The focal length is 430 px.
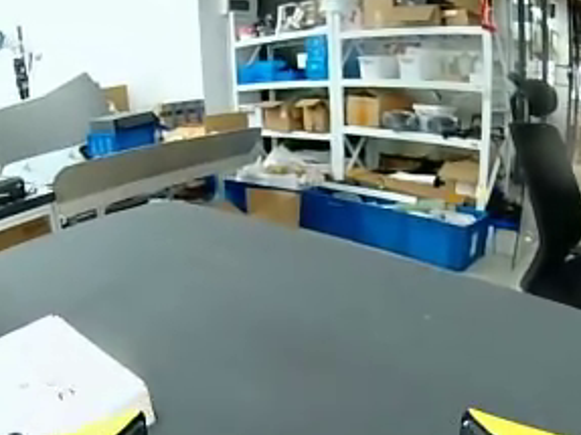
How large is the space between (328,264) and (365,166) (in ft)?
9.31

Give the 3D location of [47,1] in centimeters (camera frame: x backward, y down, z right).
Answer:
(-278.3, -185.3, -199.3)

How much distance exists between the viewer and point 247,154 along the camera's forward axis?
276.8 cm

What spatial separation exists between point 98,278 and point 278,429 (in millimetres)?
433

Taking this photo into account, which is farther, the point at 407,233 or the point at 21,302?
the point at 407,233

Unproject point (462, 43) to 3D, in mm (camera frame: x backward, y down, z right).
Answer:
(-2486, -1177, 1103)

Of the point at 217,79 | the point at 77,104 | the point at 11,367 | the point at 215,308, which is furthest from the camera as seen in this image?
the point at 217,79

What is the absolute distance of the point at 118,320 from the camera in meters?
0.49

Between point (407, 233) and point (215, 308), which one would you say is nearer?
point (215, 308)

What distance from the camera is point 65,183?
1.78 metres

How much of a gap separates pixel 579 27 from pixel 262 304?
5094 millimetres

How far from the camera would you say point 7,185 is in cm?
132.2

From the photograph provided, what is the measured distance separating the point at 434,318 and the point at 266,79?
3403 millimetres

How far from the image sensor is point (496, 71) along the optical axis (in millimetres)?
2299

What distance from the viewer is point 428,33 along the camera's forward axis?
2.44 meters

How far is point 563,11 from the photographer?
3624 mm

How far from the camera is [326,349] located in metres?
0.42
